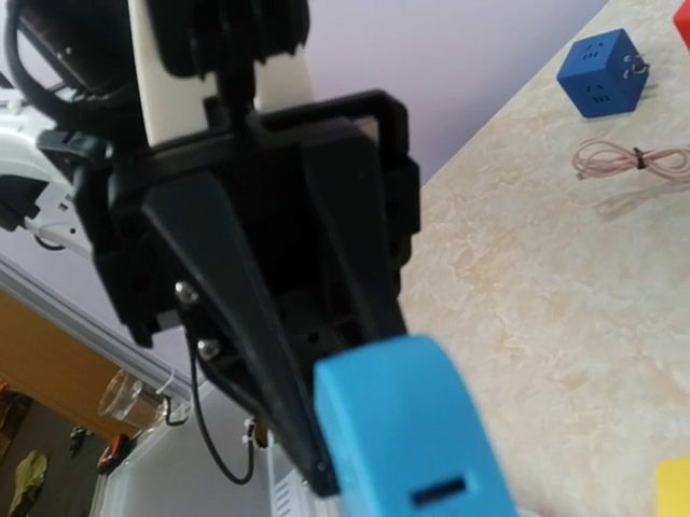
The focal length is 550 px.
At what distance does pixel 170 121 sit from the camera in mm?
151

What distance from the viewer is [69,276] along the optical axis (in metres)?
0.732

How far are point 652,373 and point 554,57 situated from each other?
466 mm

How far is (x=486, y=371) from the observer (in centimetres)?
42.9

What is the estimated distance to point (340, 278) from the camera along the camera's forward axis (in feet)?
0.415

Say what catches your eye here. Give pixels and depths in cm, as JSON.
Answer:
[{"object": "blue cube", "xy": [604, 70], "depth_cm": 45.7}, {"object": "block", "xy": [409, 431], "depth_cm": 6.3}]

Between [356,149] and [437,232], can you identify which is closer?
[356,149]

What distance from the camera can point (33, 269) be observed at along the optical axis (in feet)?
2.352

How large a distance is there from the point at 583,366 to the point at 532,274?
0.373 ft

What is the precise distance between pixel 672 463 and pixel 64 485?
176.08 inches

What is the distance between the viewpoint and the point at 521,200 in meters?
0.529

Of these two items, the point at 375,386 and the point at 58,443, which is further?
the point at 58,443

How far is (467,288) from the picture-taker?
51.0 centimetres

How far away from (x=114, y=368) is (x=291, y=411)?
5.167 ft

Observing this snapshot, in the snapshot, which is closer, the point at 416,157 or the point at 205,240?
the point at 205,240

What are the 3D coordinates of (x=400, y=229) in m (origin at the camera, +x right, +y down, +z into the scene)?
(0.020, -0.009, 0.180)

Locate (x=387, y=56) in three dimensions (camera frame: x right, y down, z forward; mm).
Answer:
(59, -252, 659)

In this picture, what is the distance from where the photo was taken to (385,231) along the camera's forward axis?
0.420 ft
